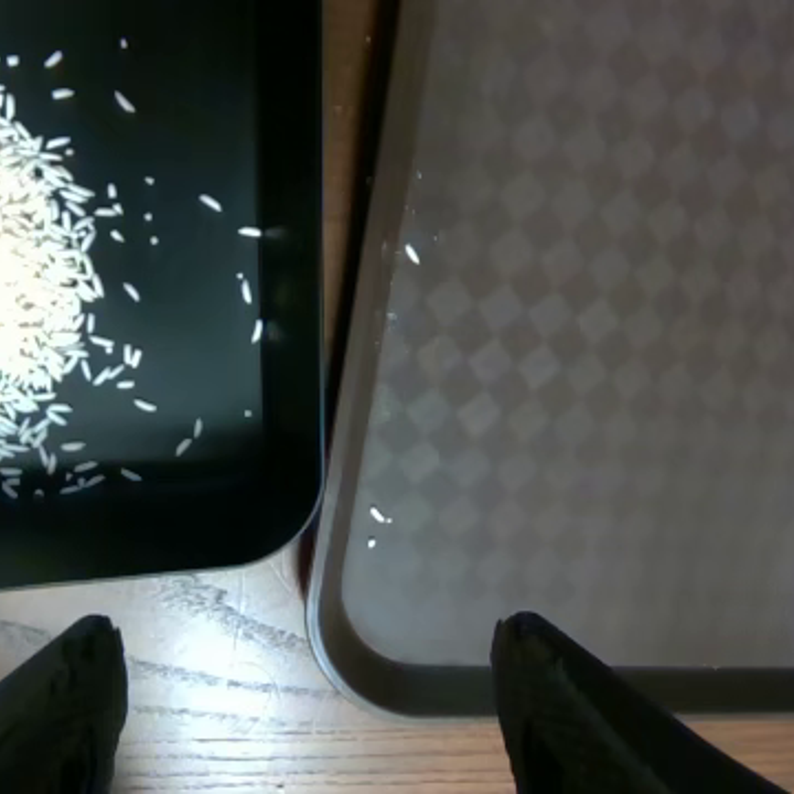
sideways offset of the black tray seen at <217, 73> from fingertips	left: 2cm
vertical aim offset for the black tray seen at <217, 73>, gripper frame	up: 7cm
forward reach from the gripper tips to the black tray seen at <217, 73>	15cm
